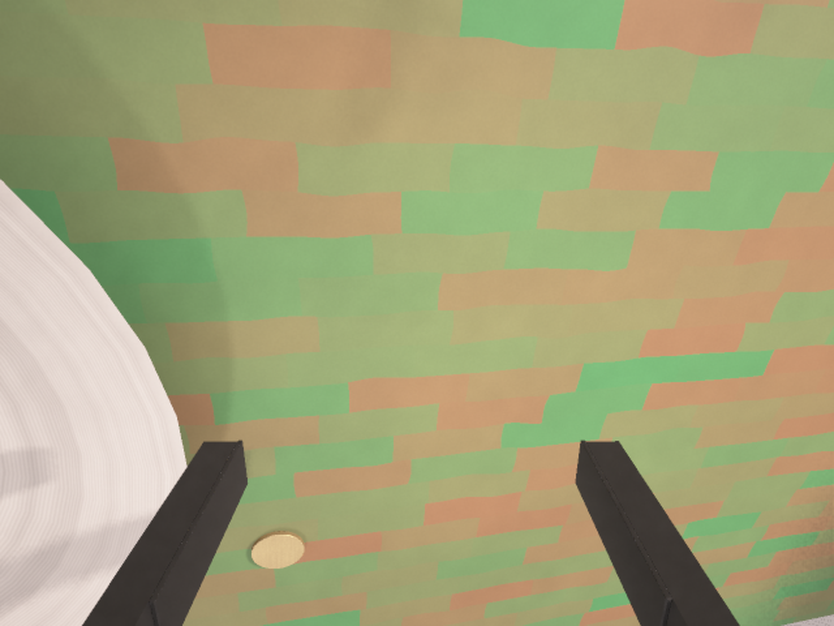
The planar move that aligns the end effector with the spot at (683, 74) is 7.9 cm right and 8.3 cm up.
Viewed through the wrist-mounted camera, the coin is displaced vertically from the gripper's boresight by 9.2 cm down.
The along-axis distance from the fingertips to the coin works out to 6.9 cm.
